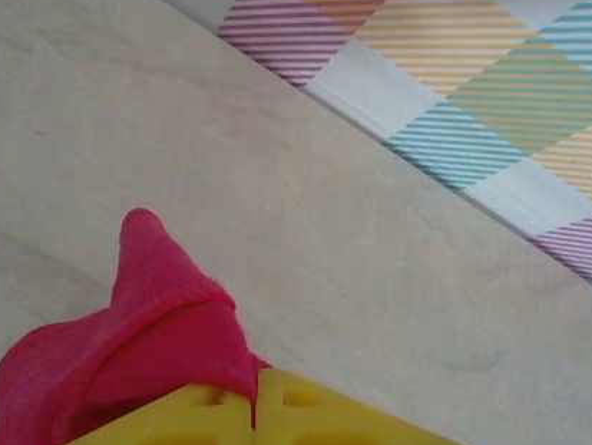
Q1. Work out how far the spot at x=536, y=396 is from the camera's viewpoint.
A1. approx. 49.8 cm

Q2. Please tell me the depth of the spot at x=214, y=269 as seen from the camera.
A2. approx. 39.5 cm

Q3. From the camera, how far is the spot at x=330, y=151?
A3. approx. 47.3 cm

